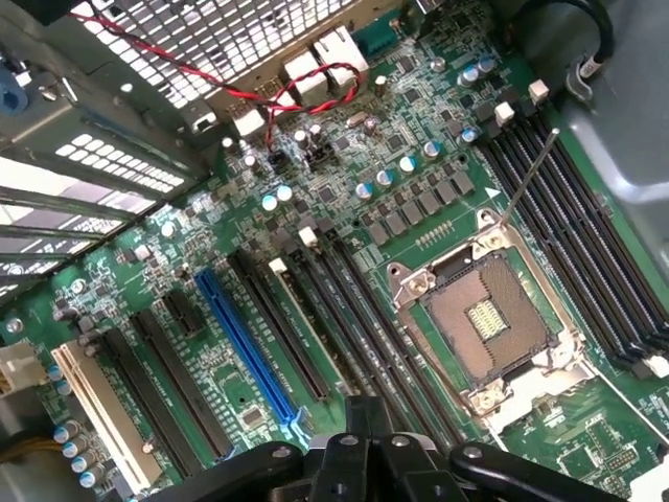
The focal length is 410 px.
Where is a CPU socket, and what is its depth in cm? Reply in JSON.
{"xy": [486, 319], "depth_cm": 22.0}
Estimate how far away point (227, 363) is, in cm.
22.3
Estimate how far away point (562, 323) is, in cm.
21.8
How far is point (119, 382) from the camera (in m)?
0.224
